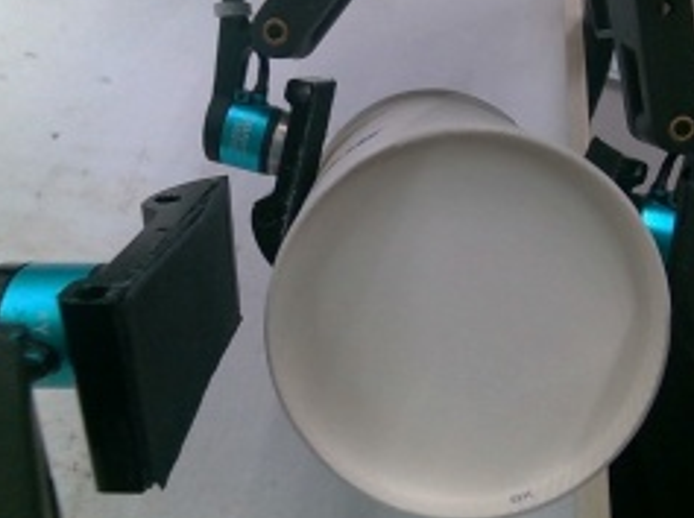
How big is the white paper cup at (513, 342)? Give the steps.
True size ≈ 5.0 cm
Endpoints: (292, 231), (645, 408)
Size in pixels = sqrt((645 - 292)^2 + (408 - 231)^2) = 395 px
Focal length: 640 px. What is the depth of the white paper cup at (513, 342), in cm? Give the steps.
Distance from the camera = focal length * true size / size in pixels = 640 * 5.0 / 395 = 8.1 cm
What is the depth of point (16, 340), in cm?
6.8
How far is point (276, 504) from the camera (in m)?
0.18
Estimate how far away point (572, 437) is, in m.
0.08
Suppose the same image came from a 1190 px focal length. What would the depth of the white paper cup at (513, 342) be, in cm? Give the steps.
Distance from the camera = focal length * true size / size in pixels = 1190 * 5.0 / 395 = 15.1 cm
